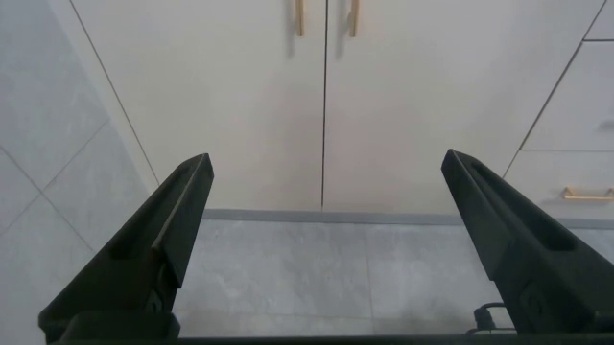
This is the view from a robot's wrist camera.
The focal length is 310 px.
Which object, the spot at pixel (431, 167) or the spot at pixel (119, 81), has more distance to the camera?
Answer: the spot at pixel (431, 167)
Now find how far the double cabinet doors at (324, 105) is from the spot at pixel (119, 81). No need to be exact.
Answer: about 396 millimetres
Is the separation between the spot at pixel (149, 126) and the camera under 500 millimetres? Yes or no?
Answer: no
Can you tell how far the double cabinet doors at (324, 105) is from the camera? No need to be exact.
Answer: about 609 millimetres
